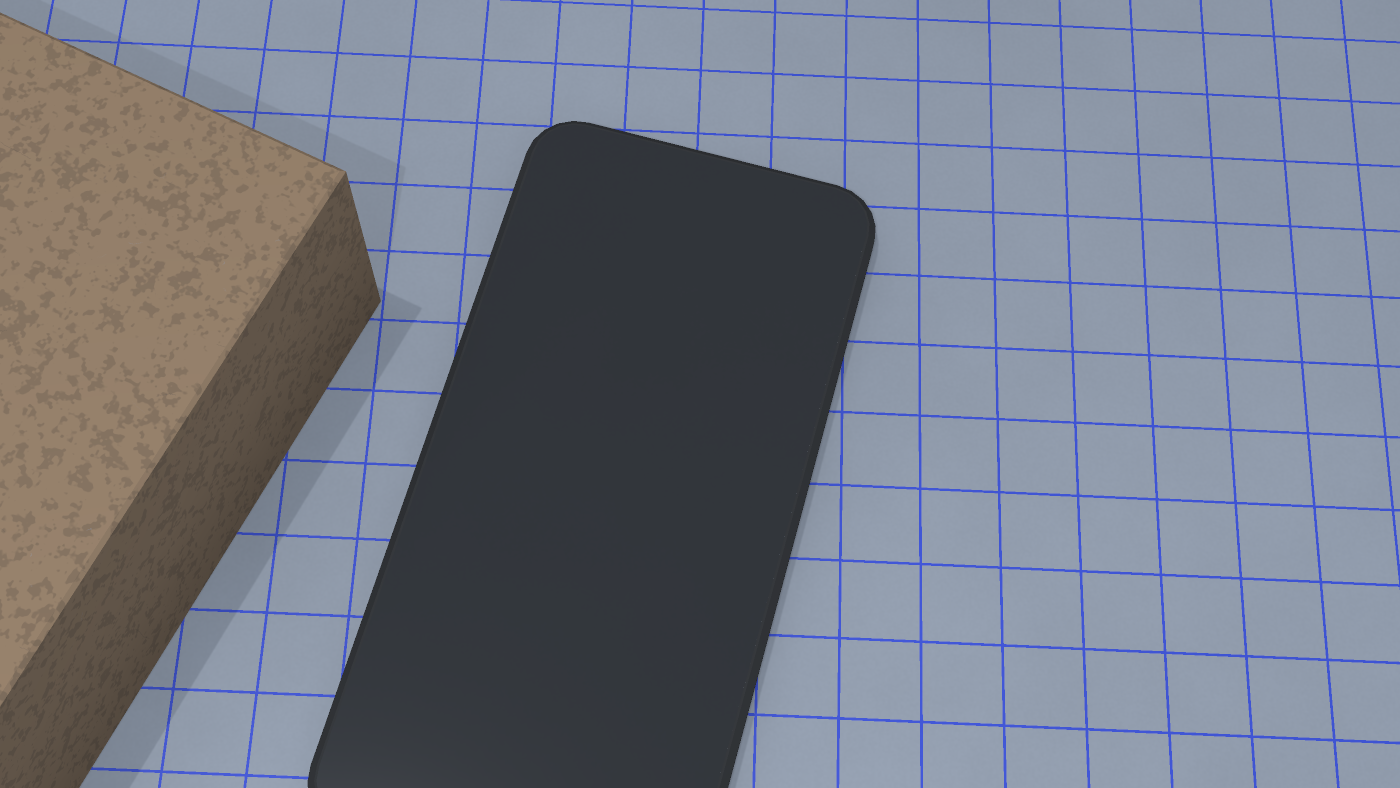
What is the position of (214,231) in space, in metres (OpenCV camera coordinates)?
(-0.089, -0.030, 0.374)

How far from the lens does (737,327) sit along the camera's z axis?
1.390 ft

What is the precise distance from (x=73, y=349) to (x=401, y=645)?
84mm

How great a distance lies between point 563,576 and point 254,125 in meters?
0.128

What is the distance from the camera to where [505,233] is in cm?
43.1

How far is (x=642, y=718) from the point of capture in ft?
1.282

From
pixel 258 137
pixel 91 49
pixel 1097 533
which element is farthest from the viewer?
pixel 91 49

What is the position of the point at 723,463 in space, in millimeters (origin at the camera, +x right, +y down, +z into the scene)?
(5, 14, 412)

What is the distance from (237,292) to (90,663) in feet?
0.237

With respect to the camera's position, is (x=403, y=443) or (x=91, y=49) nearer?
(x=403, y=443)

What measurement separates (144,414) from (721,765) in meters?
0.126

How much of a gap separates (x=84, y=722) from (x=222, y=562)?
4.5cm

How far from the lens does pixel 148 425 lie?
14.11 inches

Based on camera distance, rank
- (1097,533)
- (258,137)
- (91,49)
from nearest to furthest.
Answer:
(258,137), (1097,533), (91,49)

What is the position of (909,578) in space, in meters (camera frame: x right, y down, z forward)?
(0.042, 0.037, 0.412)

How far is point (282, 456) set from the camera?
0.416 meters

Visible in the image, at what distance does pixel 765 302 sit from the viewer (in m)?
0.426

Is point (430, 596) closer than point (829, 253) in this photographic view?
Yes

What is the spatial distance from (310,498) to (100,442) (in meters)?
0.065

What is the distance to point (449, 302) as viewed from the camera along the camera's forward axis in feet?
1.421

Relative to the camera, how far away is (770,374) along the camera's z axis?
16.53 inches

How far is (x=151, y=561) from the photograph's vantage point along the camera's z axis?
0.374m
